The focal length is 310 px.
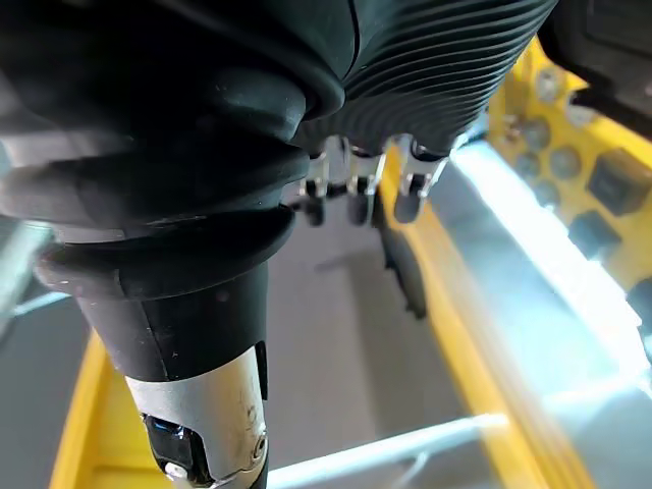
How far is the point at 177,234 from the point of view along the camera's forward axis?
0.188ft

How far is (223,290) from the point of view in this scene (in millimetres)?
68

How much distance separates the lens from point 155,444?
3.49 inches

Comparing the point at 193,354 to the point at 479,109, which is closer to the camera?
the point at 193,354

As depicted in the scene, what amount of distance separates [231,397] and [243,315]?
0.03 metres

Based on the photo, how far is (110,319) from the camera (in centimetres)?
6.5

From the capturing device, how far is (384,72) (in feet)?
0.30

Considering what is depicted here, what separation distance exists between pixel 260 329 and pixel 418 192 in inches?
5.14

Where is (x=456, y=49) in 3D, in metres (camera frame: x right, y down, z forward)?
(0.039, -0.058, 0.085)

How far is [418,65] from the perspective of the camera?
0.09 metres

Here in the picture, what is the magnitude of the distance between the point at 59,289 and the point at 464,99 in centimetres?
12.4

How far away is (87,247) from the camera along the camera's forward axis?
56mm

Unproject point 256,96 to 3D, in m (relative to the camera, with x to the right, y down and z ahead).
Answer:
(-0.011, -0.030, 0.057)

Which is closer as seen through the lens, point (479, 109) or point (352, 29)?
point (352, 29)

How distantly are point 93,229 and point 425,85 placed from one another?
0.326ft

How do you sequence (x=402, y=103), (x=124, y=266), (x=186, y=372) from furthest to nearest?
(x=402, y=103)
(x=186, y=372)
(x=124, y=266)

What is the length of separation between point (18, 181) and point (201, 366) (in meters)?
0.05

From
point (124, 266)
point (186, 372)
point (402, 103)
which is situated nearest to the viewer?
point (124, 266)

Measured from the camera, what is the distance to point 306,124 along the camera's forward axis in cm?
11.6

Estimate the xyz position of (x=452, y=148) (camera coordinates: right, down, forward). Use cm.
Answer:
(6.6, -5.3, 15.0)

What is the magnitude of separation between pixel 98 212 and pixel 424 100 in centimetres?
10.2

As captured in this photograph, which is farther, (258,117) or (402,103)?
(402,103)

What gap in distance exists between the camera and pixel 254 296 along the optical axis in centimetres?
7.5
